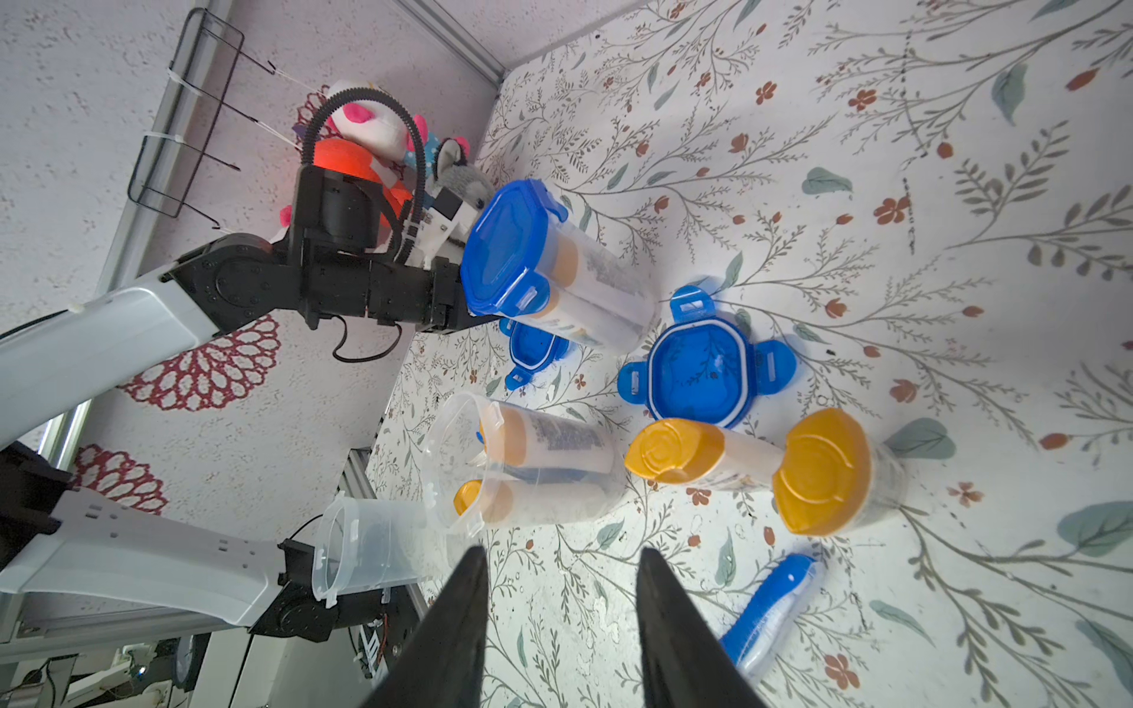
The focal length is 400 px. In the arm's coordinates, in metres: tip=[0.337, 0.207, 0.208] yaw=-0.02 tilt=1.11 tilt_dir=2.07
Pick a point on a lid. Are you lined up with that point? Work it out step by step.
Lid: pixel (820, 482)
Spot straight below the gripper: (804, 555)
Error right in the picture ≈ 0.041 m
Error up in the picture ≈ 0.023 m
Picture right, in the arm's axes = (cos(yaw), sin(yaw)) = (cos(-0.02), sin(-0.02)) = (1.000, -0.020)
Picture up, in the arm's axes = (-sin(yaw), cos(yaw)) = (0.020, 1.000)
Move = error right × picture right + error up × picture up = 0.041 × (1.000, -0.020) + 0.023 × (0.020, 1.000) = (0.041, 0.022) m
Goal = tip + move = (0.337, 0.207) + (0.041, 0.022) = (0.378, 0.229) m
Length of the move = √(0.041² + 0.022²) = 0.047 m
Lined up (within 0.02 m)? 0.047 ≥ 0.02, so no
